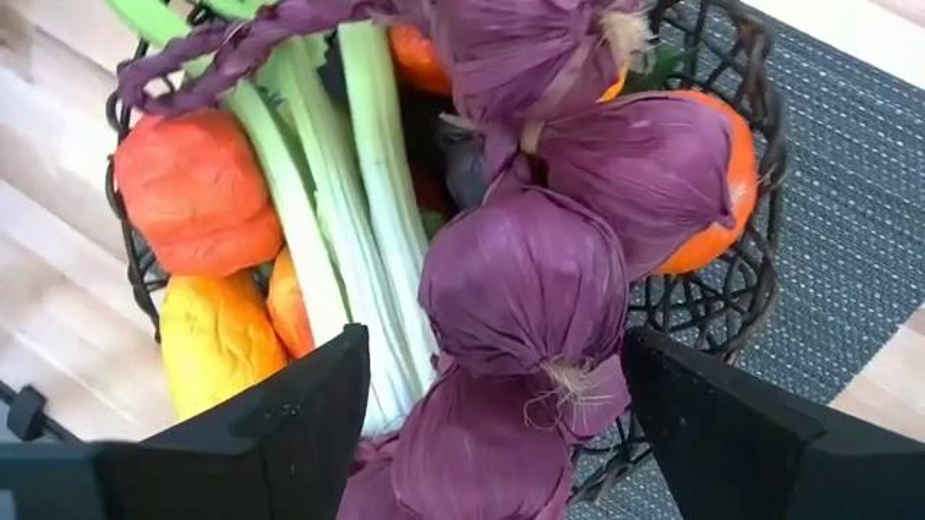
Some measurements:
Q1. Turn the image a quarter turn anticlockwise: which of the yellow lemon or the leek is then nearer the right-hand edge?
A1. the yellow lemon

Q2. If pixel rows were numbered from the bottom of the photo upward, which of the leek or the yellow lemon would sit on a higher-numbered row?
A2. the leek

